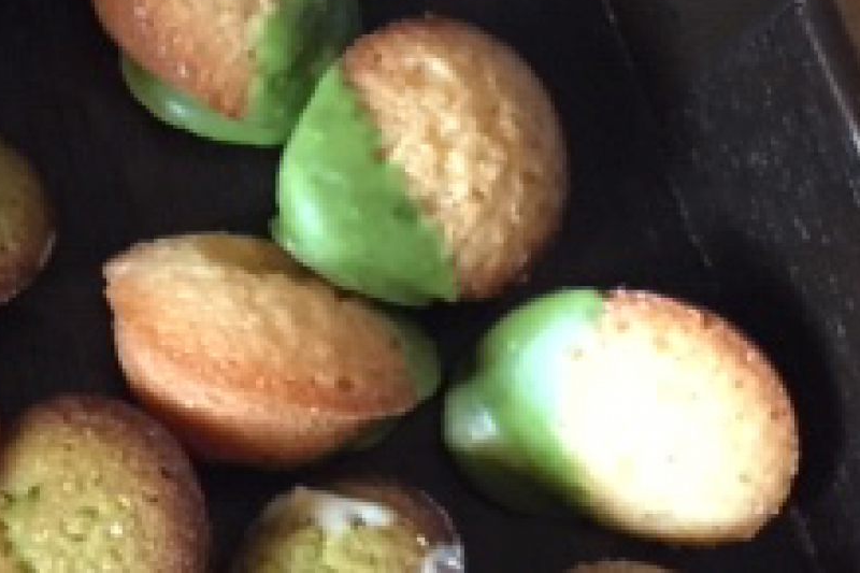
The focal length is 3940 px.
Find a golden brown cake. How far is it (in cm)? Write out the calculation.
Pixel: (255, 351)
Edges: (106, 297), (414, 405)
Size in pixels = sqrt((414 - 106)^2 + (405 - 297)^2) = 326 px
Real size ≈ 4.5 cm
Distance = focal length * real size / size in pixels = 3940 * 4.5 / 326 = 54.4 cm
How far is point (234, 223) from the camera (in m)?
0.574
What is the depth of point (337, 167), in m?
0.548
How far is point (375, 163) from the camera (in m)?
0.548
